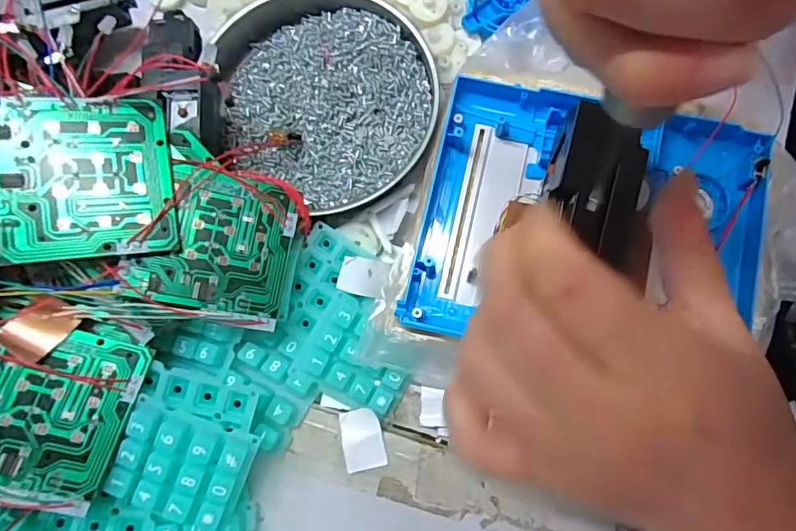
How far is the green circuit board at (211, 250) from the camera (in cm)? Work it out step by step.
Endpoints: (122, 261), (287, 302)
Real size ≈ 8.5 cm
Size in the image = √((287 - 122)² + (302 - 261)²) = 170 px
Focal length ≈ 510 px
Depth = focal length × real size / size in the image = 510 × 8.5 / 170 = 25.5 cm
